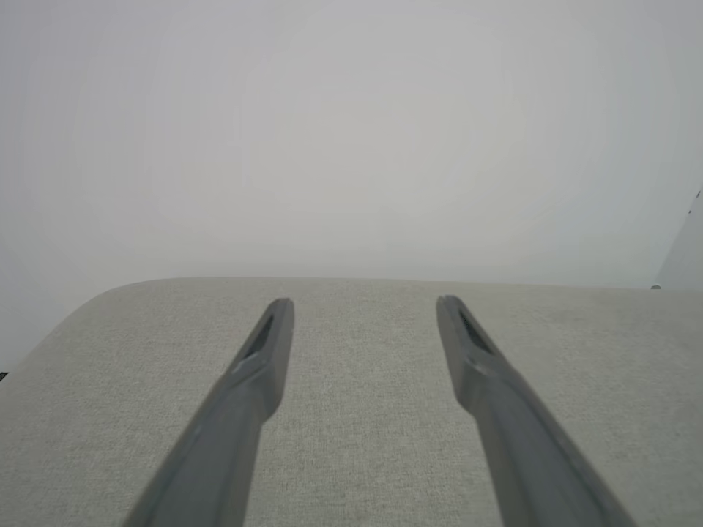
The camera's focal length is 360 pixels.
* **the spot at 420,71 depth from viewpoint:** 52.4 cm
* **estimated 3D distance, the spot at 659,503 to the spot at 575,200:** 54.4 cm
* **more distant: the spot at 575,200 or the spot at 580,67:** the spot at 575,200
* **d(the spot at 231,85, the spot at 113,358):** 39.3 cm
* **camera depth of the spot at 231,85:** 51.6 cm
